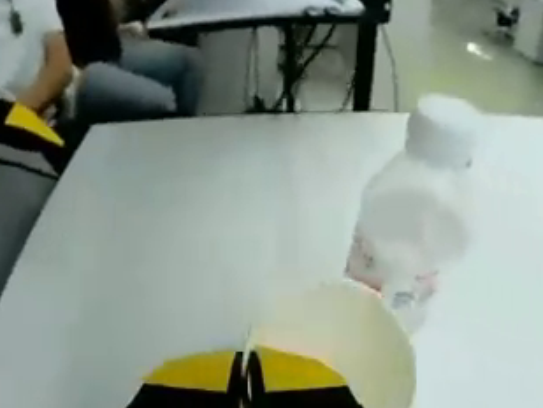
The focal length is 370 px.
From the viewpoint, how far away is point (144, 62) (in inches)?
53.70

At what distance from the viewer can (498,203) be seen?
1.198 ft

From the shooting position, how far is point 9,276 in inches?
11.06

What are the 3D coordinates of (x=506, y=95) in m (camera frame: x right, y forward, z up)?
(1.856, 2.386, 0.783)

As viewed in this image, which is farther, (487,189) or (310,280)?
(487,189)

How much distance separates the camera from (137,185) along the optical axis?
15.12 inches

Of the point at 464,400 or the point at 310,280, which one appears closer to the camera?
the point at 464,400

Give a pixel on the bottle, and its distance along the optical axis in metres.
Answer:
[417, 204], 0.157 metres

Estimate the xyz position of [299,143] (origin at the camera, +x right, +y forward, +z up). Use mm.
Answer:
(35, 449, 73)

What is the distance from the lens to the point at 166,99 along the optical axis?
1121 millimetres

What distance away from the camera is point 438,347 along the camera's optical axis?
0.812 feet

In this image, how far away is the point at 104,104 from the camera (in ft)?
3.609

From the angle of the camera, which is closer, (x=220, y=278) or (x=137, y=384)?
(x=137, y=384)

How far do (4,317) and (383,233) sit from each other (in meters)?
0.301

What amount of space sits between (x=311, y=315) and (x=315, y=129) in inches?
14.38

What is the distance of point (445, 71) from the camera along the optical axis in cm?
263.6

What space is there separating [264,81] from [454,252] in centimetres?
170.6

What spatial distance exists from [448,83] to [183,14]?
2.593 metres

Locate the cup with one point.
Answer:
(352, 349)
